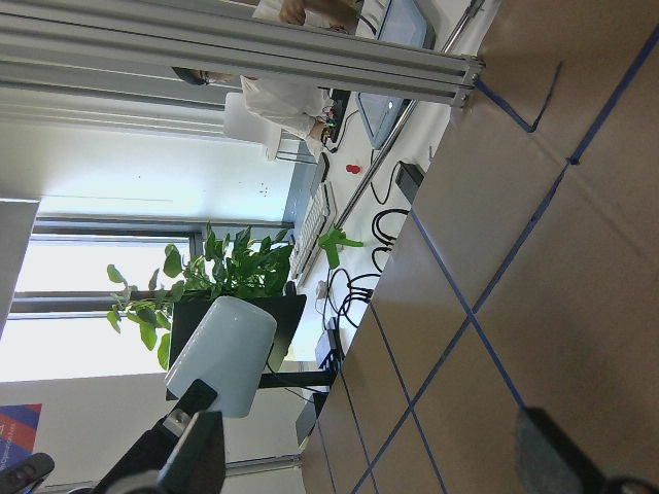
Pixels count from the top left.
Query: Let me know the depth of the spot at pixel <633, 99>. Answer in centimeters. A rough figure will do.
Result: 44 centimeters
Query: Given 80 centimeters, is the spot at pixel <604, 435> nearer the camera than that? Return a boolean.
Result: true
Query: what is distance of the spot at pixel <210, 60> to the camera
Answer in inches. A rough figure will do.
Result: 22 inches
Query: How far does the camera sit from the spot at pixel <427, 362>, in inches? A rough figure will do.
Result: 31 inches
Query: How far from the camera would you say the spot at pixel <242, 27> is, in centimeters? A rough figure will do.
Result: 54 centimeters
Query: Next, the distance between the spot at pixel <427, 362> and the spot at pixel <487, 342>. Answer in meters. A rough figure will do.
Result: 0.16 meters
